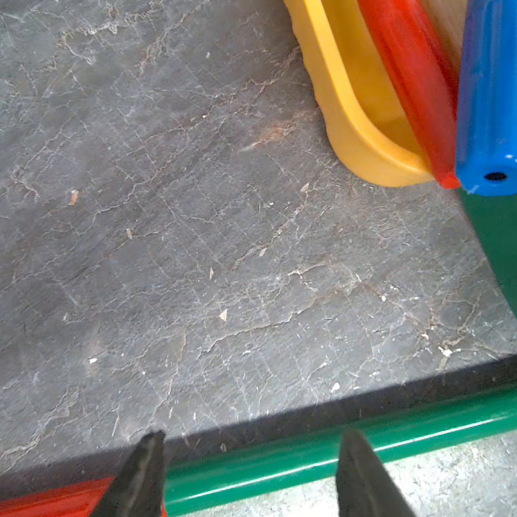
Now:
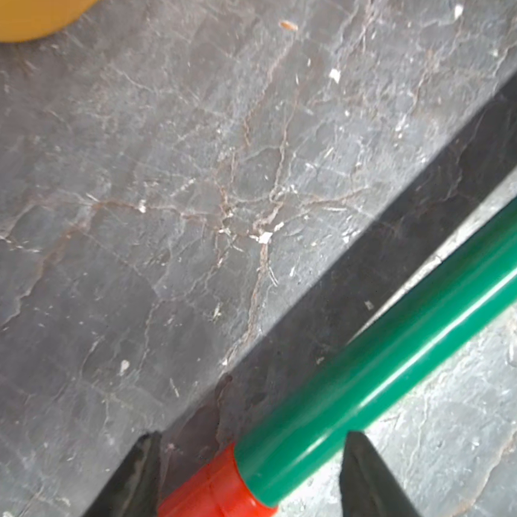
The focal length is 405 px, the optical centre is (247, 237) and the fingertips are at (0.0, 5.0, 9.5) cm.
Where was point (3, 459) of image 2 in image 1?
[238, 407]
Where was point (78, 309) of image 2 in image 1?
[323, 338]
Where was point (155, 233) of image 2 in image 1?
[385, 316]
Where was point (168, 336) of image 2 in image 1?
[369, 383]
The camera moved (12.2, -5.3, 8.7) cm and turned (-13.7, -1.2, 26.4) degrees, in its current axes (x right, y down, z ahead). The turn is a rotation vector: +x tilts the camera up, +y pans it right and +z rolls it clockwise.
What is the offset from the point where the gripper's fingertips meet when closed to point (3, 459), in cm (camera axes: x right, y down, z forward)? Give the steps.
Match in image 1: (238, 407)
Lens distortion: small
Without the rotation = (238, 407) rotated by (13.7, 1.2, -26.4) degrees = (297, 290)
Disparity in x = 297 - 3 = 294 px
Pixels from centre = 297 - 247 = 50 px
Depth = (focal length * move right - pixels from centre * move ahead) / disparity = (405 * 12.2 - 50 * 8.7) / 294 = (4941 - 435) / 294 = 4506 / 294 = 15.3 cm
Right of the camera ~ -9.2 cm
Down from the camera ~ 7.9 cm
From the fingertips = (right, down, depth) - fingertips = (-9.2, 7.9, 15.3) - (0.0, 5.0, 9.5) = (-9.2, 2.9, 5.8) cm
Is that point where the fingertips would close? no
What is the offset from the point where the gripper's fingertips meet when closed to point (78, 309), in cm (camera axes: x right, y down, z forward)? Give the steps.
Match in image 1: (323, 338)
Lens distortion: small
Without the rotation = (323, 338) rotated by (13.7, 1.2, -26.4) degrees = (345, 198)
Disparity in x = 345 - 78 = 267 px
Pixels from centre = 345 - 247 = 98 px
Depth = (focal length * move right - pixels from centre * move ahead) / disparity = (405 * 12.2 - 98 * 8.7) / 267 = (4941 - 852.6) / 267 = 4088.4 / 267 = 15.3 cm
Right of the camera = (x - centre x) * depth / focal length = (78 - 247) * 15.3 / 405 = -6.4 cm
Down from the camera = (y - centre y) * depth / focal length = (309 - 237) * 15.3 / 405 = 2.7 cm
From the fingertips = (right, down, depth) - fingertips = (-6.4, 2.7, 15.3) - (0.0, 5.0, 9.5) = (-6.4, -2.3, 5.8) cm
Is that point where the fingertips would close? no
